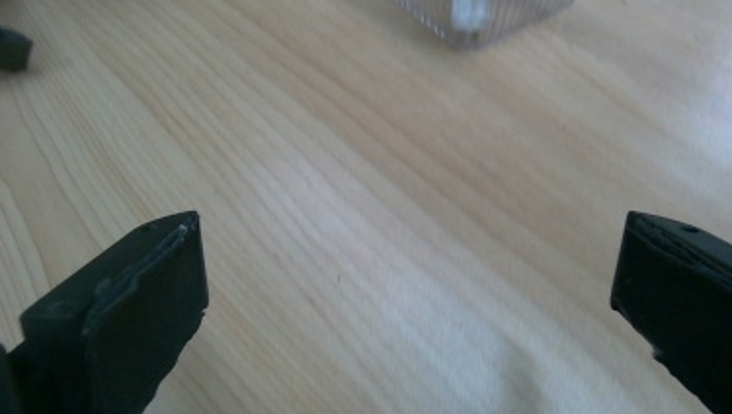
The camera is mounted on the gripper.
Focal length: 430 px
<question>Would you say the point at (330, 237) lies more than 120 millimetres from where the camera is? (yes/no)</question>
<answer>Yes</answer>
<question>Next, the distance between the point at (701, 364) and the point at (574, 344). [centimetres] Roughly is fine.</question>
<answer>7</answer>
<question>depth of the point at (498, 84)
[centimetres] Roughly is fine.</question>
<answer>20</answer>
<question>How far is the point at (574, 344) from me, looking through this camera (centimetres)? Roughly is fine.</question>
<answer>13</answer>
